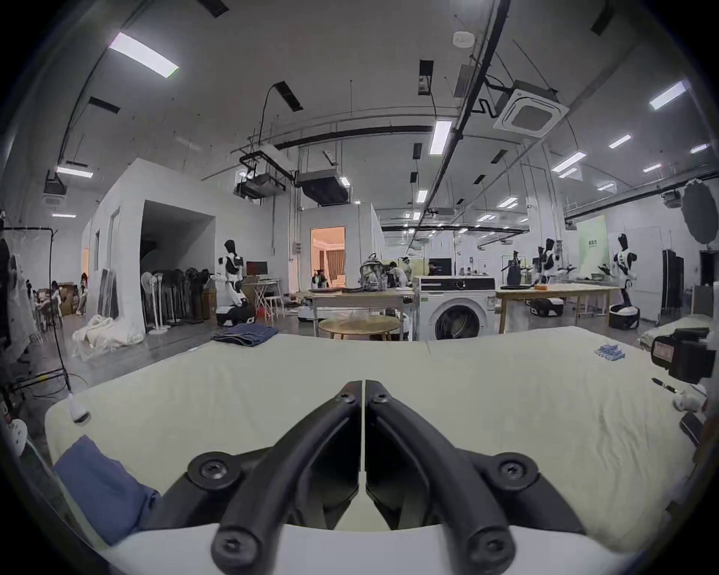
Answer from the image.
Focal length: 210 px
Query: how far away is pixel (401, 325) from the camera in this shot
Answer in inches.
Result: 71.1
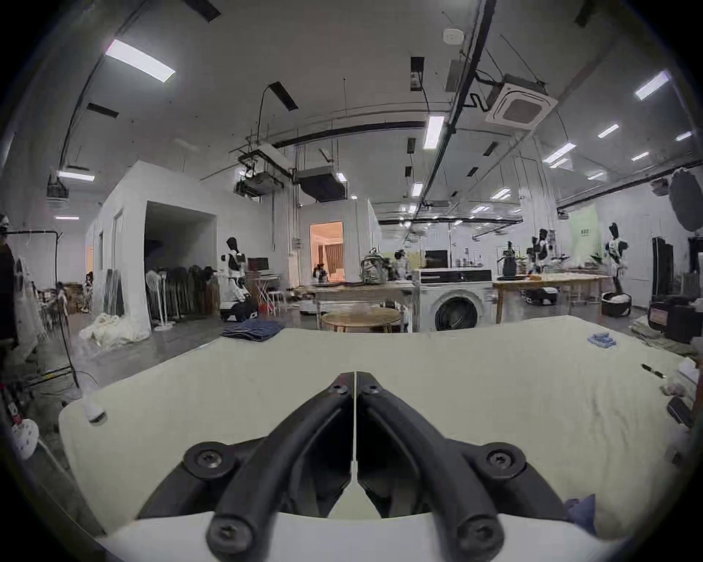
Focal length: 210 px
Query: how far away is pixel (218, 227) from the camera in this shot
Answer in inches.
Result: 170.5
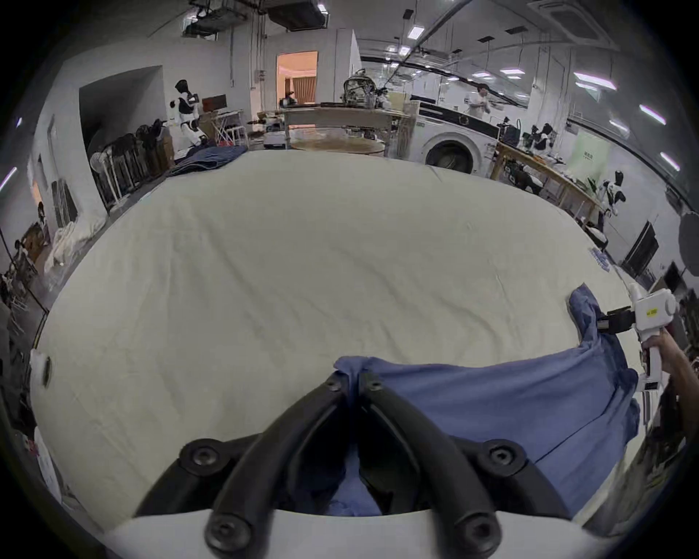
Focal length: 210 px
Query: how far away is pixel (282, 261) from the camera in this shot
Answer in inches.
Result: 10.9
